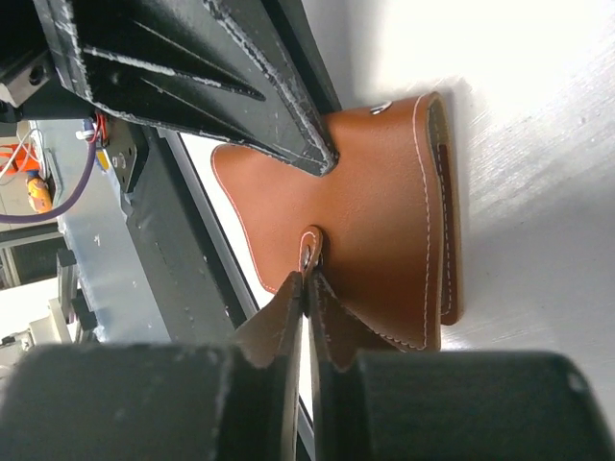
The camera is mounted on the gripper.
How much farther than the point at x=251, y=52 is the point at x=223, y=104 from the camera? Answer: 2.4 cm
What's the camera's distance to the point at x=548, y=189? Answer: 9.4 cm
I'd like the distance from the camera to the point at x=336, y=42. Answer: 13.3 cm
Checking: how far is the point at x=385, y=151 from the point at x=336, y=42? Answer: 5.0 cm
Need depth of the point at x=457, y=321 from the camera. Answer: 12.1 cm
